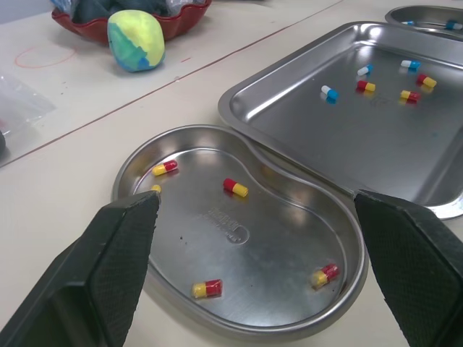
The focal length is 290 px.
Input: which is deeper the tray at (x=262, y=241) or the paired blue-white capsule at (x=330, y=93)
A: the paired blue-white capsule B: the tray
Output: A
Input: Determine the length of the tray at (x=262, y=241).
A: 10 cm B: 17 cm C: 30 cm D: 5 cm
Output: B
